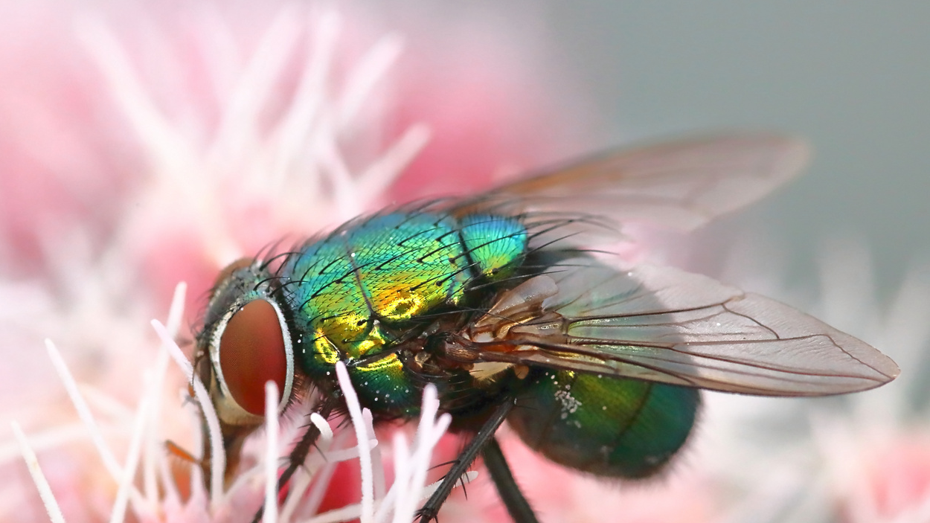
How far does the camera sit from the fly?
about 0.034 m
